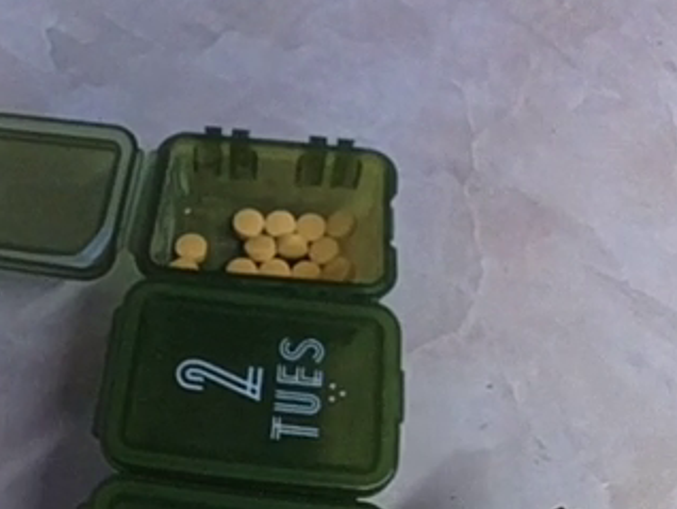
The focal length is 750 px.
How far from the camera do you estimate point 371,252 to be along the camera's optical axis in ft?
0.39

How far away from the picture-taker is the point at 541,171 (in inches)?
6.36

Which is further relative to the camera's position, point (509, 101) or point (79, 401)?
point (509, 101)

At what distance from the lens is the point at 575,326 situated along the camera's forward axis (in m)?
0.14

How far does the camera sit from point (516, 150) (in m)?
0.16

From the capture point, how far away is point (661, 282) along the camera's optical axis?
152 millimetres

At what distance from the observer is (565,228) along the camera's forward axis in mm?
155

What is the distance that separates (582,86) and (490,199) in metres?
0.05

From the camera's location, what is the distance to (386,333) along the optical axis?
10.8cm

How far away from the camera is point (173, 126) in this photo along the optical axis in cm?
15.0

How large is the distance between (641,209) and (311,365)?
0.316ft

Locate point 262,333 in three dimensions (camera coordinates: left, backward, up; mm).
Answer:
(10, -104, -11)

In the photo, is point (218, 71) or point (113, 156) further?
point (218, 71)

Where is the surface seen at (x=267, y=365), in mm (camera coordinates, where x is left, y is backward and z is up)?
(10, -102, -15)

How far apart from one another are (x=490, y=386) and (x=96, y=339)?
2.76 inches

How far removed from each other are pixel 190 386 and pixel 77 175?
0.04m

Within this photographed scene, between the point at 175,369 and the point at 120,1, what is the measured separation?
0.11 meters

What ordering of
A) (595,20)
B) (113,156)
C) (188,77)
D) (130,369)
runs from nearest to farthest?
(130,369), (113,156), (188,77), (595,20)

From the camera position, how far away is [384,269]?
11.5cm

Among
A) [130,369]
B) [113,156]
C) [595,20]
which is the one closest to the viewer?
[130,369]

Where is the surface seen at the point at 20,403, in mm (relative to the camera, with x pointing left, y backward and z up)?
(52, -116, -26)

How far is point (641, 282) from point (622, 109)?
5.0 centimetres

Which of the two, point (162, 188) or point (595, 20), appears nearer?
point (162, 188)
